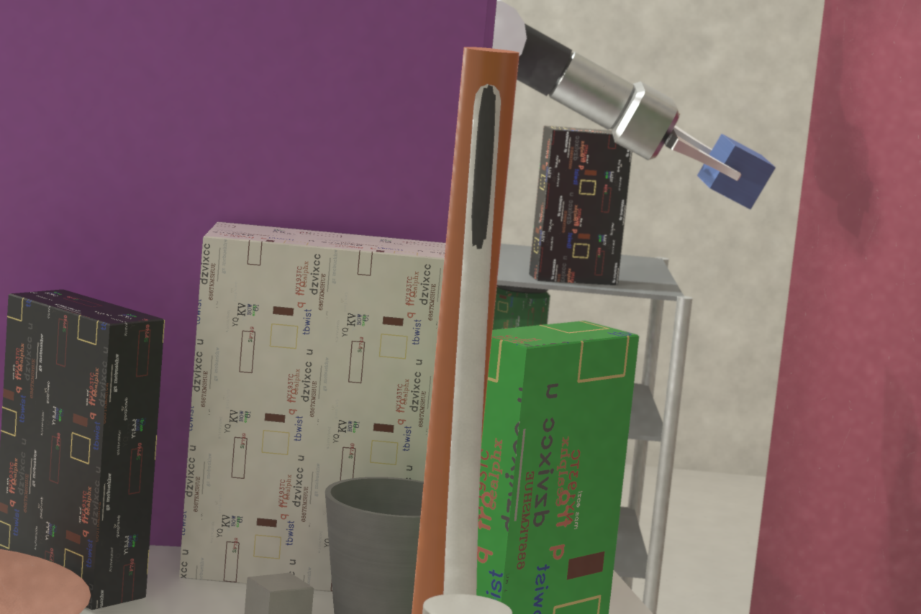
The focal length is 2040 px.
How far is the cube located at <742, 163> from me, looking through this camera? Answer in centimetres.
175.0 cm, roughly.

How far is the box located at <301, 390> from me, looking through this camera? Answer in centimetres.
About 116.7 cm.

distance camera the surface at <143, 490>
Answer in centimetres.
Looks like 113.2 cm.

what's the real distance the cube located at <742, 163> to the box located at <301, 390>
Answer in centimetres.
69.2 cm

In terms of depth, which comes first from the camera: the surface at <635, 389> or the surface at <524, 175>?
The surface at <635, 389>, I think.

